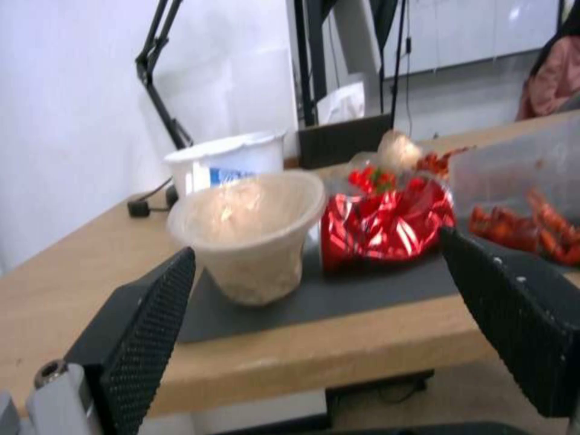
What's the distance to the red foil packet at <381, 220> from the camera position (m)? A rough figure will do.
In this image, the depth of the red foil packet at <381, 220> is roughly 0.28 m.
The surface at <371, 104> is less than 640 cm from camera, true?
Yes
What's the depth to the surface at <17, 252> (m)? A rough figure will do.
The distance from the camera to the surface at <17, 252> is 0.85 m.
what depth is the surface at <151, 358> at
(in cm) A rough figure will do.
From where the picture was taken, the surface at <151, 358> is about 8 cm away.
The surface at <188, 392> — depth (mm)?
Relative to the camera, the surface at <188, 392> sits at a depth of 203 mm.
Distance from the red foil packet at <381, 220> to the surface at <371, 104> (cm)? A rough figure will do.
In the real scene, the surface at <371, 104> and the red foil packet at <381, 220> are separated by 258 cm, point to point.
